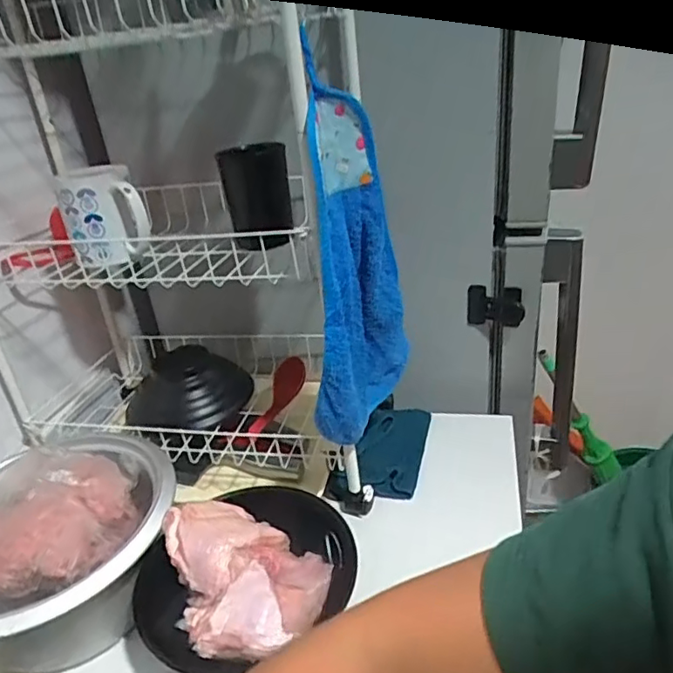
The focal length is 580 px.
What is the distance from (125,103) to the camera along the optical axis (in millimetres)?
704

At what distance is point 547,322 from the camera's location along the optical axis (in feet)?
3.569

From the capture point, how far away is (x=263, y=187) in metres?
0.600

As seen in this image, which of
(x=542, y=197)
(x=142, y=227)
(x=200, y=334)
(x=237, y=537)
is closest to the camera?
(x=237, y=537)

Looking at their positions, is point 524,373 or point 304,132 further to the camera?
point 524,373

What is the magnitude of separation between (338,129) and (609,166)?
0.383 m

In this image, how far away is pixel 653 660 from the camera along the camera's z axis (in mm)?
210

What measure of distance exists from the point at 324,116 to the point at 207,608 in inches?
16.34

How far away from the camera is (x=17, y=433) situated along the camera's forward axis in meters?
0.688

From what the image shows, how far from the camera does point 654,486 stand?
0.223 meters

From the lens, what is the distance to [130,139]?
2.392 feet

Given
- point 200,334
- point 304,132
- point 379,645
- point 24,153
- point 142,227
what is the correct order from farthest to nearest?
point 200,334 > point 24,153 > point 142,227 > point 304,132 > point 379,645

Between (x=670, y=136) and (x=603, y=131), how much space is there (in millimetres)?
136

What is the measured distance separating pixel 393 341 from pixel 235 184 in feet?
0.741

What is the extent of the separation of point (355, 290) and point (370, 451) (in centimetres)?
24.9

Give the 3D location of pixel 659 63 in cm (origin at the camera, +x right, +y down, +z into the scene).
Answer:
(34.6, -29.3, 62.2)

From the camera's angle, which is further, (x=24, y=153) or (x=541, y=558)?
(x=24, y=153)

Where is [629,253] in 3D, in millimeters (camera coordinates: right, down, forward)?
(395, -112, 782)

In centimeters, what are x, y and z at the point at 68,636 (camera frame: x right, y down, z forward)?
(-24.9, 27.9, 53.8)

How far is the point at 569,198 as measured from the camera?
0.681m

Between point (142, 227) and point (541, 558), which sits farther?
point (142, 227)

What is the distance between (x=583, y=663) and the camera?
223 millimetres

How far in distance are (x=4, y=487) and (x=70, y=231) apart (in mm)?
264
